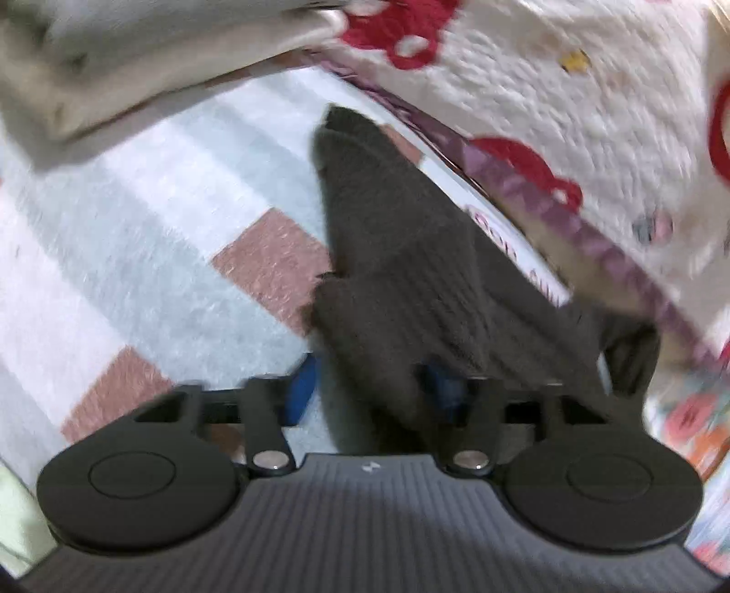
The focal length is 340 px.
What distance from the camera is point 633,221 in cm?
40.0

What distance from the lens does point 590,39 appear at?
0.284 m

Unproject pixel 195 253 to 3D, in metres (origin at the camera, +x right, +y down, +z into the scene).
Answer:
(-0.102, -0.020, 0.185)

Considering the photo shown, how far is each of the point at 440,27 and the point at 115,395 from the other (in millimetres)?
492

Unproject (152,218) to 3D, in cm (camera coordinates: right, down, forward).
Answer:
(-13.2, -4.2, 17.7)

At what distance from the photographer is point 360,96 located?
0.433m

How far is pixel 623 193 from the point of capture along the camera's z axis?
1.264 ft

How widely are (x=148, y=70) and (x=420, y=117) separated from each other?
36.2 cm

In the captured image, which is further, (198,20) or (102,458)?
(198,20)

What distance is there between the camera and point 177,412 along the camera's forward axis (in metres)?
0.083

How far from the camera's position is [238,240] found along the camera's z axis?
20.8cm

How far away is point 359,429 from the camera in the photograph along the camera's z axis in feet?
0.568

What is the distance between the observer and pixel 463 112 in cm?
41.0

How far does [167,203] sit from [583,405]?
0.234 metres

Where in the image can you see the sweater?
(411,256)

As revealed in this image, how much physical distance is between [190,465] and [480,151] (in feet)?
1.561

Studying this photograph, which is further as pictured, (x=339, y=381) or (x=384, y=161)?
(x=384, y=161)
